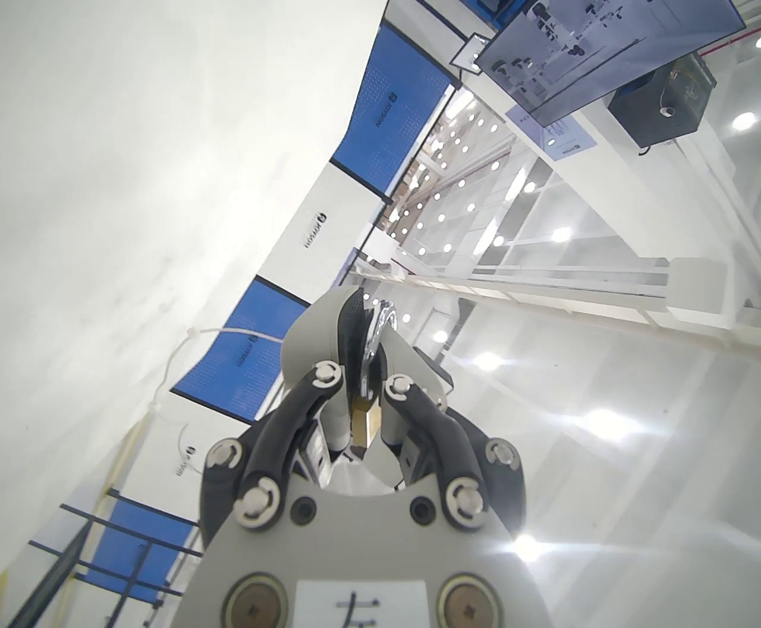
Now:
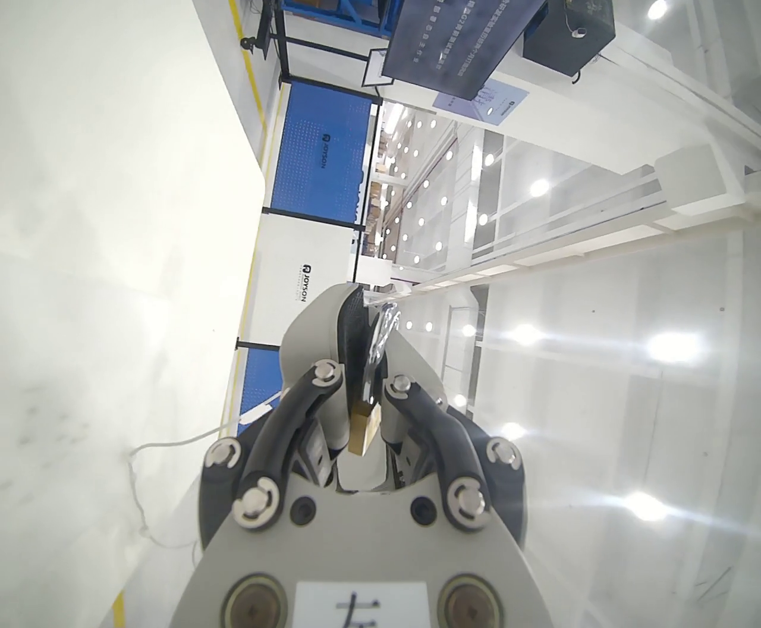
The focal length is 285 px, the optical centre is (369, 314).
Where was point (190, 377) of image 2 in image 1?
[227, 291]
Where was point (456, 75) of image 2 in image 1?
[542, 96]
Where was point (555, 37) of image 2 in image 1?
[645, 105]
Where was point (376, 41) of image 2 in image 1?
[483, 27]
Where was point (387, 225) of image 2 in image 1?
[408, 206]
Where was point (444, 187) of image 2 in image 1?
[476, 194]
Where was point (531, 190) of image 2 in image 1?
[553, 233]
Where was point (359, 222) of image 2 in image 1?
[388, 195]
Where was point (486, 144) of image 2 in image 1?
[533, 171]
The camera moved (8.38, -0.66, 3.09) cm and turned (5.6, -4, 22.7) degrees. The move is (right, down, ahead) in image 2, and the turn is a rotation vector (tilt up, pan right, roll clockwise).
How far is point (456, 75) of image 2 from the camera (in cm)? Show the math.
In image 1: (542, 96)
Lens distortion: too large to triangulate
Depth by eye ~ 217.3 cm
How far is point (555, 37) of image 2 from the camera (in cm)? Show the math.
In image 1: (645, 105)
Lens distortion: too large to triangulate
Depth by eye ~ 227.9 cm
